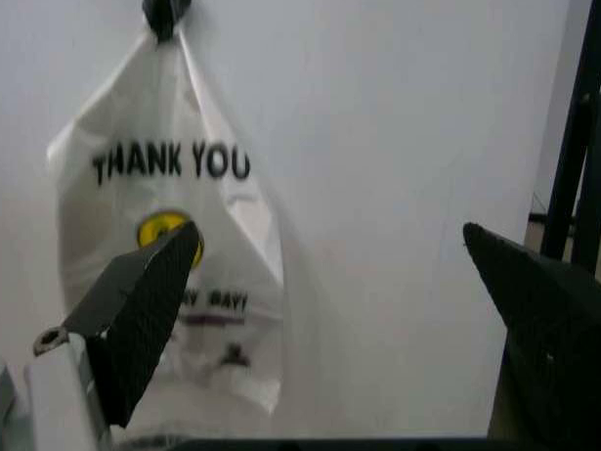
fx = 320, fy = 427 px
(1) I want to know how far pixel (595, 176) is from the camera.
A: 690 mm
B: 1261 mm
C: 206 mm
D: 377 mm
Solution: A
(2) Estimate the distance that separates pixel (371, 202) and pixel (207, 110).
A: 634 mm
B: 236 mm
C: 387 mm
Solution: B
(3) Checking: how far is pixel (139, 73) from my camera right now?
A: 86 mm
B: 399 mm
C: 185 mm
Solution: B
(4) Determine whether pixel (262, 218) is positioned at a distance of less than 200 mm from the camera.
A: No
B: Yes
Solution: A
(5) At what distance from the camera does pixel (347, 392) appear?
A: 267 mm
B: 495 mm
Solution: B
(6) In this picture, how far from the camera is pixel (207, 110)?
A: 708 mm
B: 218 mm
C: 393 mm
D: 121 mm
Solution: C
